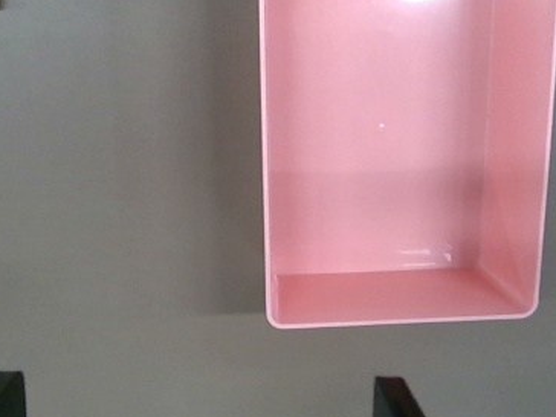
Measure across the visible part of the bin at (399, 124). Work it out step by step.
Real span ≈ 25.6 cm
Opposite edges: (261, 135), (550, 130)
Span in pixels = √((550 - 261)² + (135 - 130)²) = 289 px
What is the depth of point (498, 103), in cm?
56.7
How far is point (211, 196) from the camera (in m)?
0.594
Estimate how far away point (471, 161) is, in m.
0.594
